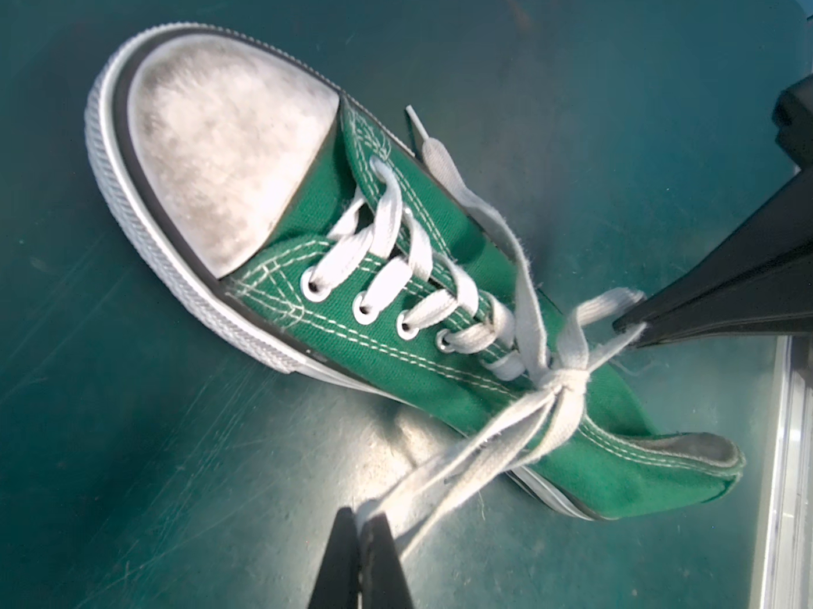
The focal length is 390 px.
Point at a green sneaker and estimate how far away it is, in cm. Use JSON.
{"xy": [324, 242], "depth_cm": 11.1}
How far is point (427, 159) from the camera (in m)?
0.176
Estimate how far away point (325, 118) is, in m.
0.118
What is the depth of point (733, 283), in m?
0.140
